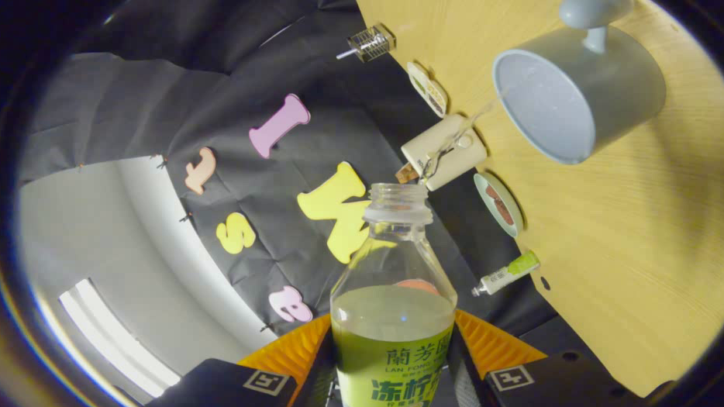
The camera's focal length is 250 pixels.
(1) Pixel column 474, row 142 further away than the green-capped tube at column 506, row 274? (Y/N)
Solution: N
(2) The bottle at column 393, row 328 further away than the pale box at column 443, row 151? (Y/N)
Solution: N
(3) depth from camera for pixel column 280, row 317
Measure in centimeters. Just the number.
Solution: 117.1
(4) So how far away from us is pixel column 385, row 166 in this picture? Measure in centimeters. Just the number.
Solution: 82.7
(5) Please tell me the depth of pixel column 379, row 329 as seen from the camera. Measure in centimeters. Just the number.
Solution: 8.5
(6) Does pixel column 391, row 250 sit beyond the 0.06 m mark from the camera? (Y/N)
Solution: Y
